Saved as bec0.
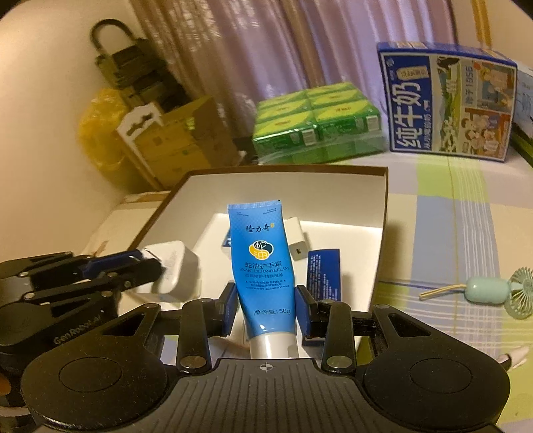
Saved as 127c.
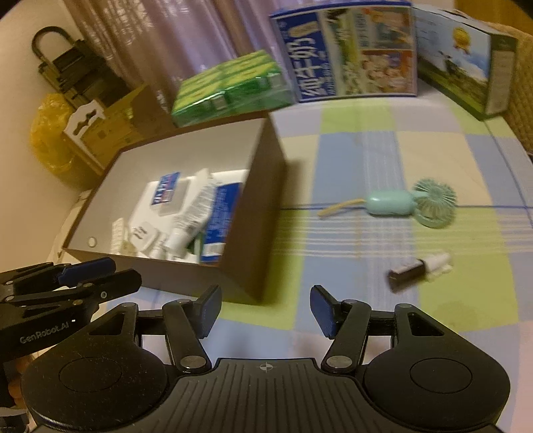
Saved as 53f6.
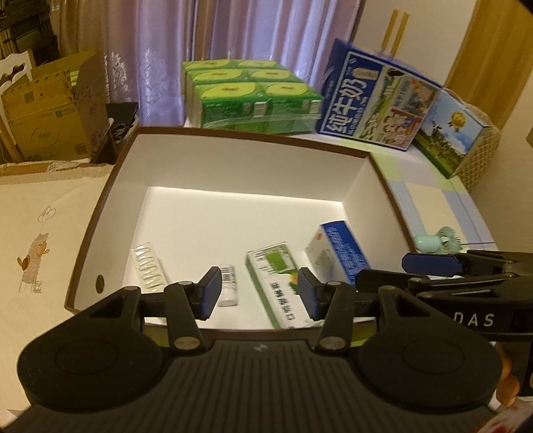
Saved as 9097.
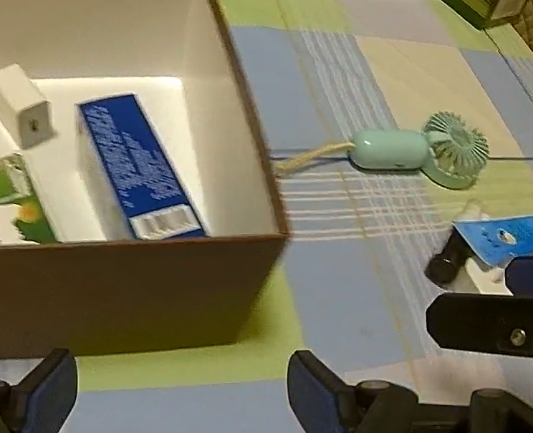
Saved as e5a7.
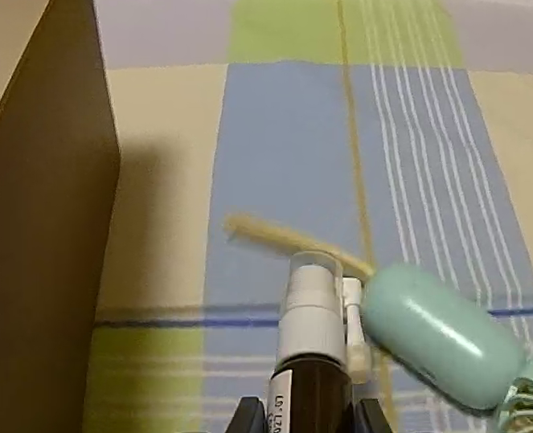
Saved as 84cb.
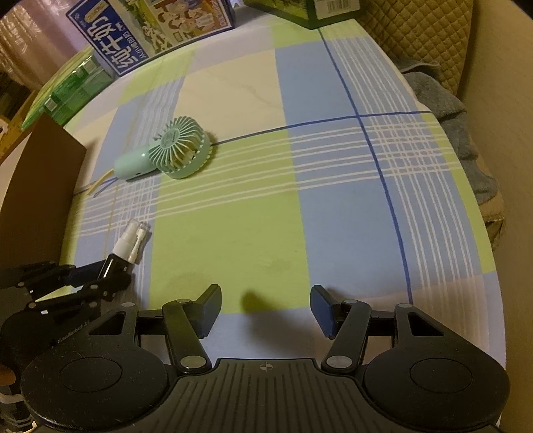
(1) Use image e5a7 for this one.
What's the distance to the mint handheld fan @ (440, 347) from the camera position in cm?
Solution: 21.1 cm
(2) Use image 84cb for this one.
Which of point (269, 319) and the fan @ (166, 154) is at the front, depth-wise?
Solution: point (269, 319)
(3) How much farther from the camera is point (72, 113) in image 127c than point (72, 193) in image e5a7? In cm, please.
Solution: 80.0 cm
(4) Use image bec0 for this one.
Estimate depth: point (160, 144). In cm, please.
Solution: 109.3 cm
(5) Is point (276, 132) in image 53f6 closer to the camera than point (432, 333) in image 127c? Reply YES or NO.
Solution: NO
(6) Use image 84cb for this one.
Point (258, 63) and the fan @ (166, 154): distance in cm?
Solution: 19.4 cm
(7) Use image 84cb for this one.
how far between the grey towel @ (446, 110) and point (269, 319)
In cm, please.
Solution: 59.1 cm
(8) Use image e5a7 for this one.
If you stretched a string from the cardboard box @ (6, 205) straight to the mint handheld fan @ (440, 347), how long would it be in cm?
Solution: 15.6 cm
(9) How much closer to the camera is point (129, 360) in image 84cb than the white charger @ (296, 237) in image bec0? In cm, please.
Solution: 30.2 cm
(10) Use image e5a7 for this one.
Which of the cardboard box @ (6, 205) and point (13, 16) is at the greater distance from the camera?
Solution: point (13, 16)
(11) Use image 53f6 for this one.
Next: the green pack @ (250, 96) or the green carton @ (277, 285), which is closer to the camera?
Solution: the green carton
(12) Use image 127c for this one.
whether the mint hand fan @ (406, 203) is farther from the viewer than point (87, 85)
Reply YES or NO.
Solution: NO
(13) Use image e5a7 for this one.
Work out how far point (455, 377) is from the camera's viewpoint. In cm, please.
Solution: 20.7 cm
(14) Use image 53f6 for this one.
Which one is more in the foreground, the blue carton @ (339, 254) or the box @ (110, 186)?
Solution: the box
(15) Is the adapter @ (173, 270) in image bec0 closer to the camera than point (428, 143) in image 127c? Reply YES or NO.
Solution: YES
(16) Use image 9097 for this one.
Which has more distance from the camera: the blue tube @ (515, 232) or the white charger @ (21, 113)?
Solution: the blue tube
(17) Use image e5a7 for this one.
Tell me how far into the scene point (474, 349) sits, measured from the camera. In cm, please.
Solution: 20.6 cm
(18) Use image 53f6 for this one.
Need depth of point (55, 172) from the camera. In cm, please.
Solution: 69.7 cm
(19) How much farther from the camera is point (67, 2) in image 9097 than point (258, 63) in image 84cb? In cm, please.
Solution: 6.1 cm
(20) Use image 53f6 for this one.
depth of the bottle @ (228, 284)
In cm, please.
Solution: 28.2 cm
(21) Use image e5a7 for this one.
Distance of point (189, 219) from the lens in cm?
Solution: 27.5 cm
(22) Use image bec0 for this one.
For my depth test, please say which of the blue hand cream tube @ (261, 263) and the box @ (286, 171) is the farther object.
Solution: the box
